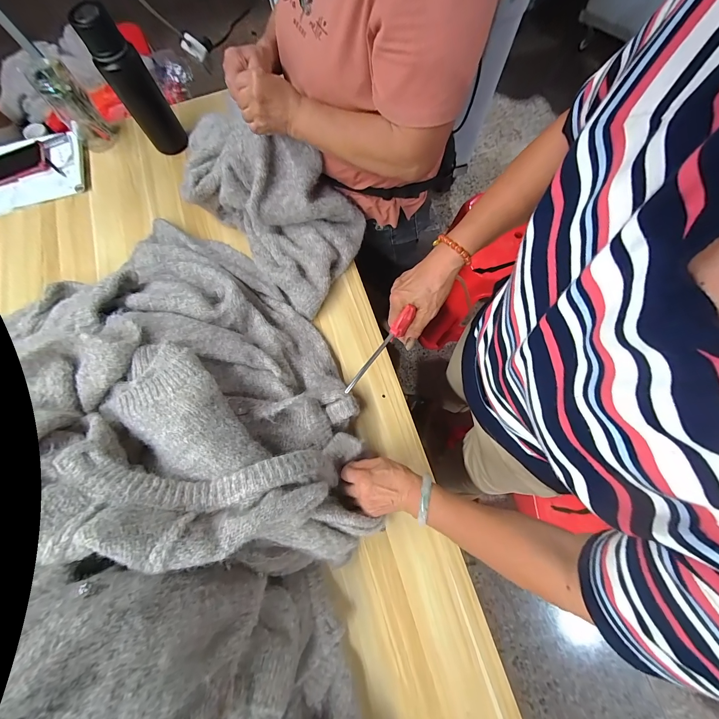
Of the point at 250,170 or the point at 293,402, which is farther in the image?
the point at 250,170

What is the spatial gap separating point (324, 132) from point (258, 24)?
2.196 metres

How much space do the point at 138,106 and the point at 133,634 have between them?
2.946 feet

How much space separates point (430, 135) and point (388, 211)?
0.215m

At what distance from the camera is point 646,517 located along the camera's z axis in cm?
18.9

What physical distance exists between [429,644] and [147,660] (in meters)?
0.416

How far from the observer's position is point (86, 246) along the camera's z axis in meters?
0.689

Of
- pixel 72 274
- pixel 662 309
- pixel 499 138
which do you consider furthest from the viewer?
pixel 499 138

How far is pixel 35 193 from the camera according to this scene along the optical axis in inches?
28.66

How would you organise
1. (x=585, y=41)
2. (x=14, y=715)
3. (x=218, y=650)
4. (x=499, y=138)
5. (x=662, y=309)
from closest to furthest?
(x=662, y=309), (x=14, y=715), (x=218, y=650), (x=499, y=138), (x=585, y=41)

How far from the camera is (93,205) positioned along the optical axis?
0.706m

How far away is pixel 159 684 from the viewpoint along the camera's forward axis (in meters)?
0.273

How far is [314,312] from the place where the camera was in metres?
0.613

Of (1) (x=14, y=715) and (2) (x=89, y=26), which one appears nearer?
(1) (x=14, y=715)

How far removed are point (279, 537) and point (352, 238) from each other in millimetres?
545

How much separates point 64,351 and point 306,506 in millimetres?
406

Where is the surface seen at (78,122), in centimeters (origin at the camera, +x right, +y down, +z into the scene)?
(-64.8, -54.4, 70.6)

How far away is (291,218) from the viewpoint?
59.8 cm

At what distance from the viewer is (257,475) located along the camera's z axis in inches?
15.38

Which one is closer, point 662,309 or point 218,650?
point 662,309

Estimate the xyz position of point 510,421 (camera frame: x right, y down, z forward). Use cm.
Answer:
(17.9, 7.3, 36.3)

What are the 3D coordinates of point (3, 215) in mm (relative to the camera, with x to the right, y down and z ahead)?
(-814, -329, 701)

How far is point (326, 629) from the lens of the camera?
46.1cm
